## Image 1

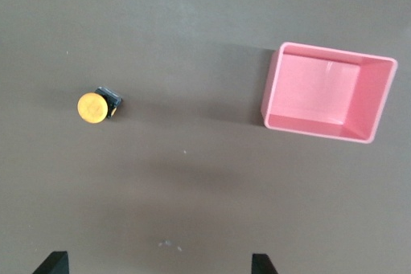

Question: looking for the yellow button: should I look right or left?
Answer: left

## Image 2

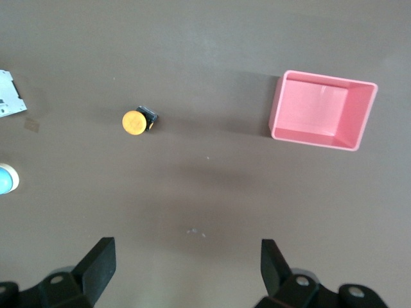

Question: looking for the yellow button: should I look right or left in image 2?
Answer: left

